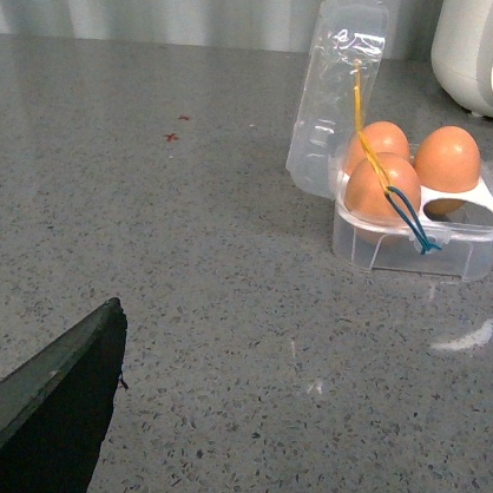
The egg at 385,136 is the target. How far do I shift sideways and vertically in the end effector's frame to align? Right 5.9 centimetres and down 3.2 centimetres.
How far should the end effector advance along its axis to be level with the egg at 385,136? 19.7 centimetres.
